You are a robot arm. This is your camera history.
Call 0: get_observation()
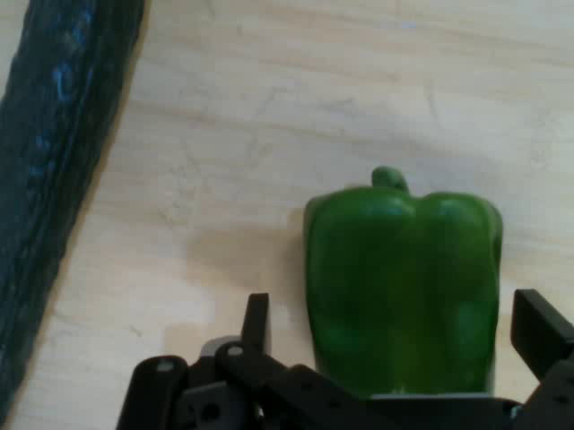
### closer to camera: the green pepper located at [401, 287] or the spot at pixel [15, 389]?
green pepper located at [401, 287]

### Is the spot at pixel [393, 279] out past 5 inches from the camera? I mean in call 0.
Yes

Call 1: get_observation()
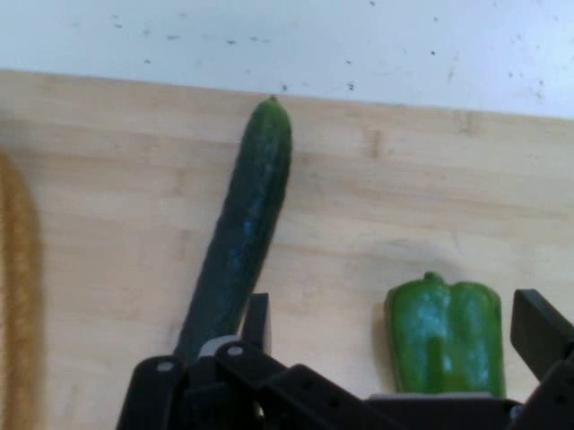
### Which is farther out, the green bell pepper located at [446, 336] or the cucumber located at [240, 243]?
cucumber

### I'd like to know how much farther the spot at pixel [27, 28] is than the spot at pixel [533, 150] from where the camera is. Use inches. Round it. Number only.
4

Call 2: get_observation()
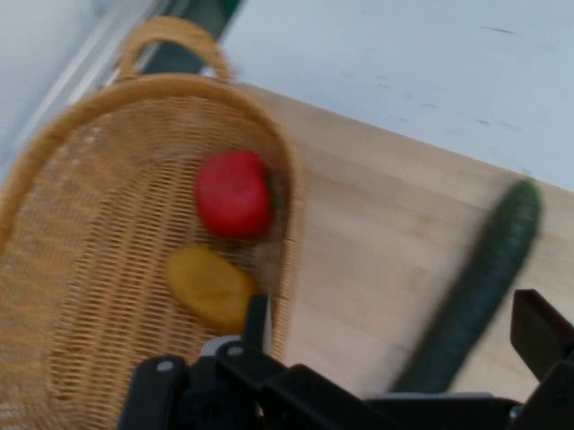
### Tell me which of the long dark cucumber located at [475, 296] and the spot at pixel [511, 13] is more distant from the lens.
spot at pixel [511, 13]

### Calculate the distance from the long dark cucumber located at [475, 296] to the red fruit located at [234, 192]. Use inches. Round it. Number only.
8

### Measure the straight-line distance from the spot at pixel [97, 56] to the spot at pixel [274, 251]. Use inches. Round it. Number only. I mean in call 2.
15

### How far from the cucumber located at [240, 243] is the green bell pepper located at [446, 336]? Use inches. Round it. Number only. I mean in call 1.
5

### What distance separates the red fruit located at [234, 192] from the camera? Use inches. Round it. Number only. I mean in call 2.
17

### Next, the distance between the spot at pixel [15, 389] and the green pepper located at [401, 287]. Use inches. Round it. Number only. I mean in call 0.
7

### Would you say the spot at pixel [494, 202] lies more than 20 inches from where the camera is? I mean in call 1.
No

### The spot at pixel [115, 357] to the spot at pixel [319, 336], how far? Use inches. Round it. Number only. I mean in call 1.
6

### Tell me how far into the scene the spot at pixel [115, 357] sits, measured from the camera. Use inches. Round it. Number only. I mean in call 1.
15

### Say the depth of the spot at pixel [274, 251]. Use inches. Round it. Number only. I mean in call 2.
18

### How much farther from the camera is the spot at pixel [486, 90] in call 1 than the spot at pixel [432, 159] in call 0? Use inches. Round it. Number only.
7

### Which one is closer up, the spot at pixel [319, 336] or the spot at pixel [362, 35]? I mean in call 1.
spot at pixel [319, 336]

